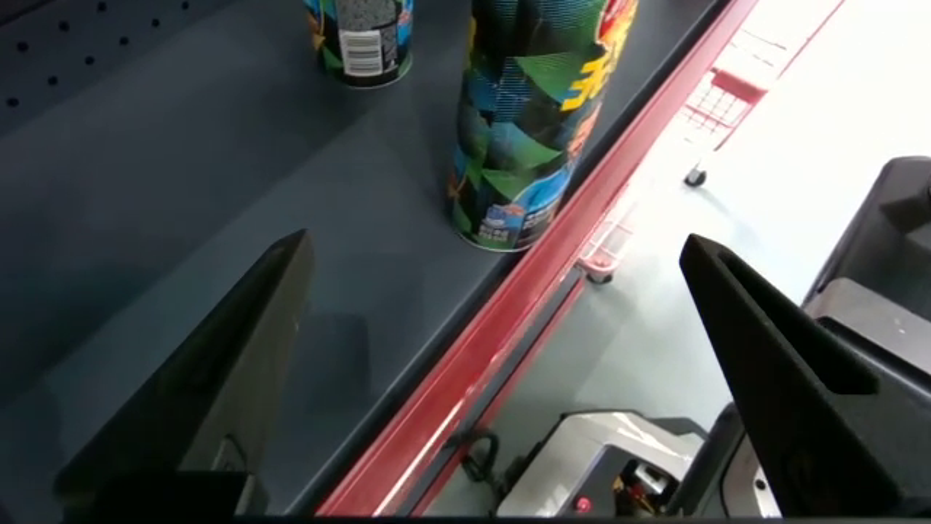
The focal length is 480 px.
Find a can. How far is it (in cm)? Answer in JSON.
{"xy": [544, 42], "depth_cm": 16.1}
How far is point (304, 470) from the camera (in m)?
0.22
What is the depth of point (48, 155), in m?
0.29
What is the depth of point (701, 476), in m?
0.38
